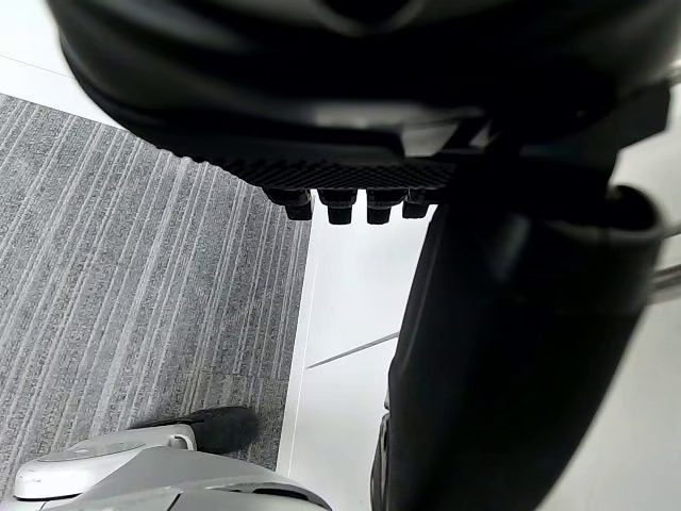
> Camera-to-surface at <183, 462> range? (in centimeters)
Approximately 23 centimetres.
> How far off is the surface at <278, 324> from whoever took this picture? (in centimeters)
Approximately 66 centimetres.
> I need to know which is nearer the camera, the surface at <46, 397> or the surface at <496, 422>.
The surface at <496, 422>.
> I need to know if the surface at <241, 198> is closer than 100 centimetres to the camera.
Yep.
